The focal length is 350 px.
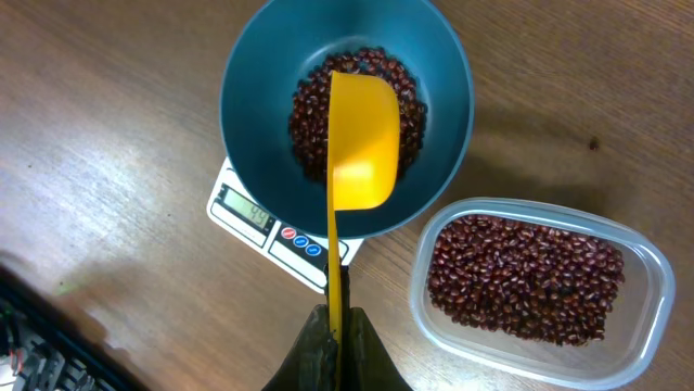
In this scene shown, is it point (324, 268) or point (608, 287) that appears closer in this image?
point (608, 287)

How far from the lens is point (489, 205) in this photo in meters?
0.242

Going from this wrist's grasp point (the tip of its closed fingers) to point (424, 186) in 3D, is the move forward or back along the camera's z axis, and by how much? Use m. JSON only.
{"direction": "forward", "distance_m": 0.154}

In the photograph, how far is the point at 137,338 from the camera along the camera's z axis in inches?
16.73

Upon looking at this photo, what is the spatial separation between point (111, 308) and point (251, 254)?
21.2 centimetres

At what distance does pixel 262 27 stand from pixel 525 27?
0.209 m

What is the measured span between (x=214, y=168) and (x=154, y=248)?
0.124 metres

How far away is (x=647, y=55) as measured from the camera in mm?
266

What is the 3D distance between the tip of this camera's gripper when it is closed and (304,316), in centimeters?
28.8

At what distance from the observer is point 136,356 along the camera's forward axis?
1.408 ft

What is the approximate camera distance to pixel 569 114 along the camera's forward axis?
0.284 metres

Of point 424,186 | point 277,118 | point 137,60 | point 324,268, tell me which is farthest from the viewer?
point 137,60

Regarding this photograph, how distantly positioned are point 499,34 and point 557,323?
0.237 metres

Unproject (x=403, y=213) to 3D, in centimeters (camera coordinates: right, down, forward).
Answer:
(4.0, 1.2, 23.6)

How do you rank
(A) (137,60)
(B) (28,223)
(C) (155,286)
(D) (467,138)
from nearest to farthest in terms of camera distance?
1. (D) (467,138)
2. (A) (137,60)
3. (C) (155,286)
4. (B) (28,223)

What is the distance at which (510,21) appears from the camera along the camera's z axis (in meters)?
0.285

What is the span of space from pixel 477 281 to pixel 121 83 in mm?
412

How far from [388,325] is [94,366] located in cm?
37.3

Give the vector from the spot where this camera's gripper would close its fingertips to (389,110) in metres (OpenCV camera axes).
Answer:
(0.019, -0.069, 0.046)

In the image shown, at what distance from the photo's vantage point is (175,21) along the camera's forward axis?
0.358m

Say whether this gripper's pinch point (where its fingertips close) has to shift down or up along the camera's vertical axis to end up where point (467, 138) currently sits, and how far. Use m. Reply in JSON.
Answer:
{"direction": "up", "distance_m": 0.069}

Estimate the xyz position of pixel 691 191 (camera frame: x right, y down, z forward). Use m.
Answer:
(0.270, -0.003, 0.271)

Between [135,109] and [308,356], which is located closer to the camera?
[308,356]

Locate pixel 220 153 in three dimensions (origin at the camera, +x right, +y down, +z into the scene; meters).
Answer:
(-0.128, -0.043, 0.364)

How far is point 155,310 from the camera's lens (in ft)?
1.352

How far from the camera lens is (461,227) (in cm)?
26.9
